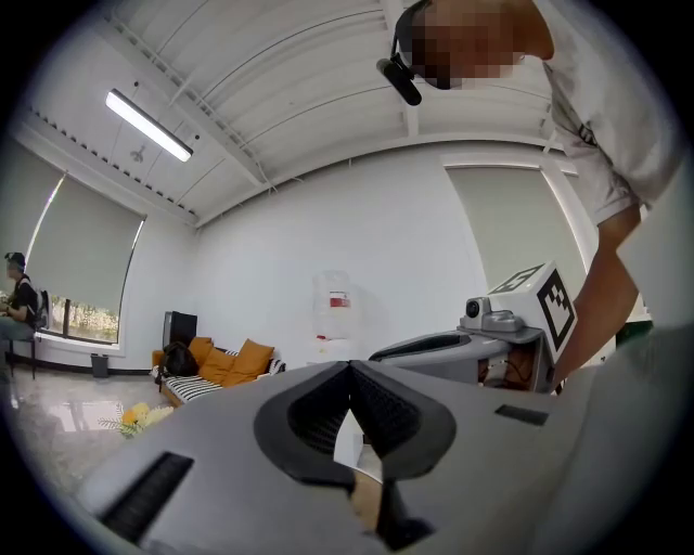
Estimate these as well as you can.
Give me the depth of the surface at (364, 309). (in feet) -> Around 4.1 ft
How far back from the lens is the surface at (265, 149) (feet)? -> Around 5.2 ft
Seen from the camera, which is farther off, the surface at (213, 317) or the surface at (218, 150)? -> The surface at (213, 317)
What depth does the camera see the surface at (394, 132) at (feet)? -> Around 4.8 ft
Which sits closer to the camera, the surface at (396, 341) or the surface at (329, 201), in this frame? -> The surface at (396, 341)
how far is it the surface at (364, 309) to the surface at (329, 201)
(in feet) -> Around 4.0 ft
